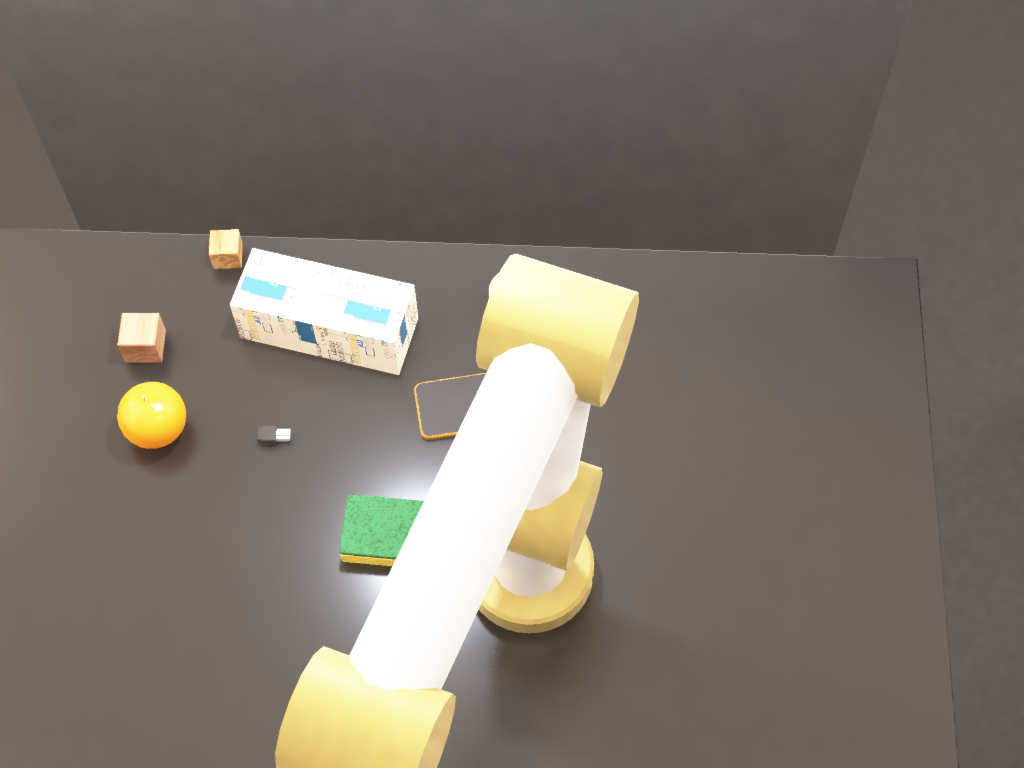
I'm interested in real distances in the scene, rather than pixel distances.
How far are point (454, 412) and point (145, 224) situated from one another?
37.78 inches

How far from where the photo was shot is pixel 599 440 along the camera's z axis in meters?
1.790

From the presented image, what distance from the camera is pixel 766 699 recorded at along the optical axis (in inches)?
65.07

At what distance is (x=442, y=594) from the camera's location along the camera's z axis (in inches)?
50.49

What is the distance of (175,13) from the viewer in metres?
2.109

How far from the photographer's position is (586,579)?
1.677 metres

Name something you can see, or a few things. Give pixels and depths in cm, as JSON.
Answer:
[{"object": "box", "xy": [325, 311], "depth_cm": 178.2}, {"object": "cube", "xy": [141, 337], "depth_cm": 180.7}]

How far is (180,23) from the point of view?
2126 millimetres

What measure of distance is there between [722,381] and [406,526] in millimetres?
394

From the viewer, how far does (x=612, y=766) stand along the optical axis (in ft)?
5.322

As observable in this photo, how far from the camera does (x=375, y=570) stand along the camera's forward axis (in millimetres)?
1721

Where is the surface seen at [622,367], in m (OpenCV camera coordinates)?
(0.124, -0.019, 1.832)

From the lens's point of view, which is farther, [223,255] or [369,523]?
[223,255]

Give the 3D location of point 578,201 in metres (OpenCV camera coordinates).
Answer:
(0.100, -0.274, 2.448)

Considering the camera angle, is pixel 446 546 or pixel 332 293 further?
pixel 332 293

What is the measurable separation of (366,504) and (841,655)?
0.518m

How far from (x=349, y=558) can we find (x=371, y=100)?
0.788 meters

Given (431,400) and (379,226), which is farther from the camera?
(379,226)
